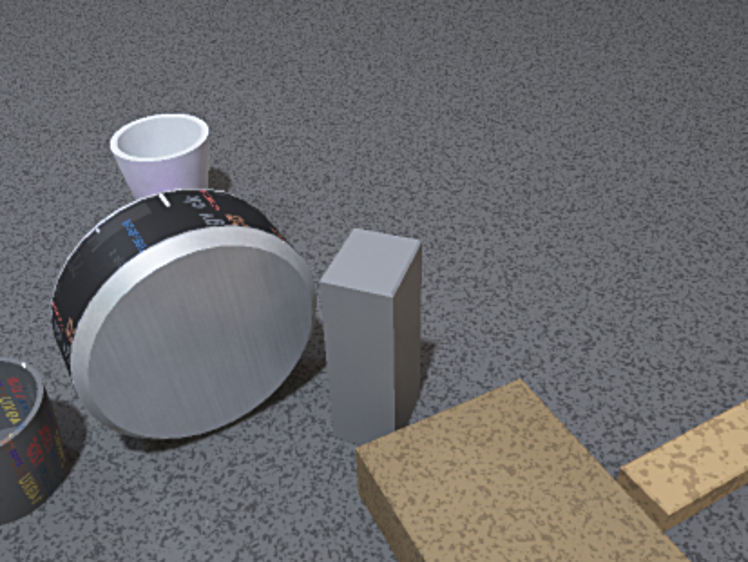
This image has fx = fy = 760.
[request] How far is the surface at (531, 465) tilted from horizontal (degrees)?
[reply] 0
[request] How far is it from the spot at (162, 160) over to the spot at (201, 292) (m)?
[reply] 0.130
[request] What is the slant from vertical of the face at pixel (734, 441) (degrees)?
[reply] 90
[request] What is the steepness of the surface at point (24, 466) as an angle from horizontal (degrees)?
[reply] 87
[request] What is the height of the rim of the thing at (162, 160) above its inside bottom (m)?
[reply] 0.035
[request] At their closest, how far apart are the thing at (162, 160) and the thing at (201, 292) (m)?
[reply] 0.090
